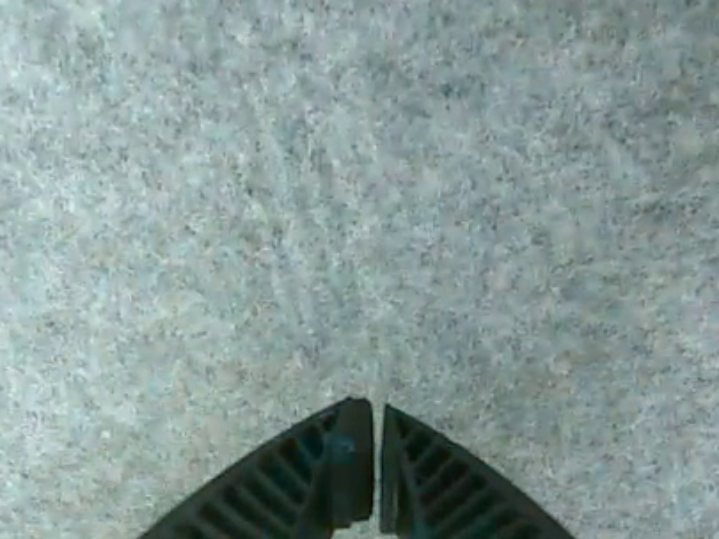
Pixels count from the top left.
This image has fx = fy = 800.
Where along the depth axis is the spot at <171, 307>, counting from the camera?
22.4 centimeters.
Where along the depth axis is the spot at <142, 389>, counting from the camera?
23.4 centimeters.
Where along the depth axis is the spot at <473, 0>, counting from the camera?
18.5 centimeters.
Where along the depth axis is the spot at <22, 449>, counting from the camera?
24.9 centimeters.
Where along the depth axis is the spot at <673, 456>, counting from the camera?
22.1 centimeters.
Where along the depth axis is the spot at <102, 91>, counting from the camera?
20.4 centimeters.
